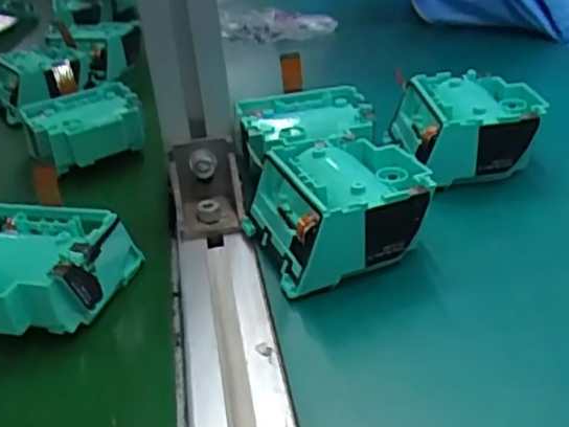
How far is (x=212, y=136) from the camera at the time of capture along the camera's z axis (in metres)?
0.37

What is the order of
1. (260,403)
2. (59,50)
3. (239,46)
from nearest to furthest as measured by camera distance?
(260,403) < (59,50) < (239,46)

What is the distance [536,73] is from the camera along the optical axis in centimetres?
51.3

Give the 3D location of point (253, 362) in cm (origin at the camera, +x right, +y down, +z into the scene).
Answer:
(-1.2, 6.0, 26.6)

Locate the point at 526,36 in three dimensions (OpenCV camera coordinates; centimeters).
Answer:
(22.2, -16.3, 62.0)

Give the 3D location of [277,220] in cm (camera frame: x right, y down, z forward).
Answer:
(-0.3, 0.3, 32.2)

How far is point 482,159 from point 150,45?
0.19 meters

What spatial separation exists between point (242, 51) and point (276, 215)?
391mm

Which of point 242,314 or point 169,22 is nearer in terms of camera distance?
point 242,314

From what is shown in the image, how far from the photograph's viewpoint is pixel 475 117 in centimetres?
35.6

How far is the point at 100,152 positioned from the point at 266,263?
171 mm

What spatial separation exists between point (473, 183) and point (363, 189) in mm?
103

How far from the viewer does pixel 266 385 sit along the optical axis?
0.26m

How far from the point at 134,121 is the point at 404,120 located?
180 millimetres

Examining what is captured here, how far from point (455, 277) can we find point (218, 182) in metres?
0.14

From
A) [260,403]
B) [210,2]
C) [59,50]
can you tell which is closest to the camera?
[260,403]

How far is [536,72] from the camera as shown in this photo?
0.51 m

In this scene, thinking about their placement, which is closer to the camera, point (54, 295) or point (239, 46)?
point (54, 295)

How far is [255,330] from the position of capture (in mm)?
284

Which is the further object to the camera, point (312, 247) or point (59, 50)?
point (59, 50)

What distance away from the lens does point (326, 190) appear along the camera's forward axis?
12.03 inches

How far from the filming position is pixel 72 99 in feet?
1.52

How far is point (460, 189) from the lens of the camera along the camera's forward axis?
0.37 m
